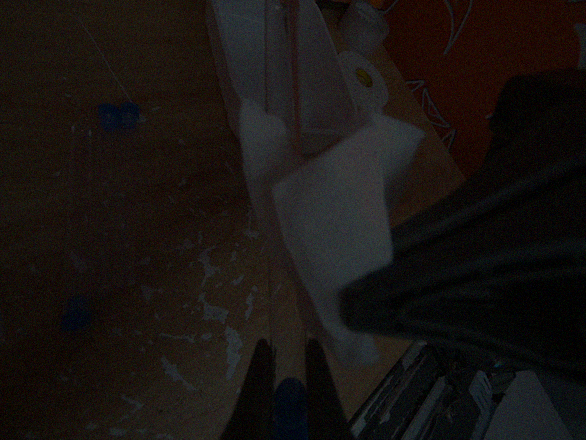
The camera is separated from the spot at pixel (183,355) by 202 millimeters.
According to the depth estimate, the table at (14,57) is 216 millimeters from the camera.
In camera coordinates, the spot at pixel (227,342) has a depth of 219 millimeters.
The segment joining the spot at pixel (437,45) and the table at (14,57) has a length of 711 millimeters.
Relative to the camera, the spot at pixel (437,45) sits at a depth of 553 millimeters.
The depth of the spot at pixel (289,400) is 78 millimeters.
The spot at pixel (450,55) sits 541 millimeters from the camera.
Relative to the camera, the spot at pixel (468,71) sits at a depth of 525 millimeters.
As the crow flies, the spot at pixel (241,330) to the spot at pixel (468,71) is 656 millimeters.
